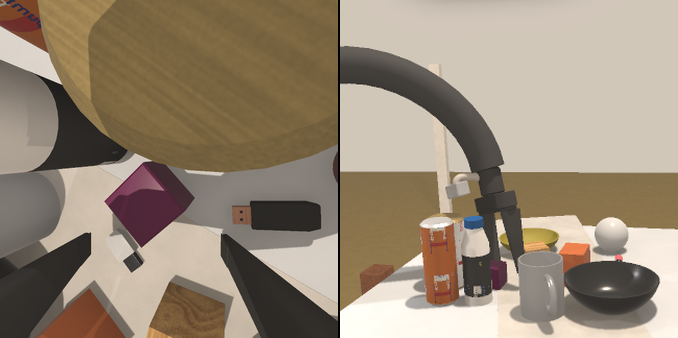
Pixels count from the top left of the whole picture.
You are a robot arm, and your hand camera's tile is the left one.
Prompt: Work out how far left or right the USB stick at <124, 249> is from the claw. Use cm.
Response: left: 2.7

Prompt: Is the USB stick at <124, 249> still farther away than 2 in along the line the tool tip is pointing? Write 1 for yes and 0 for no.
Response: 0

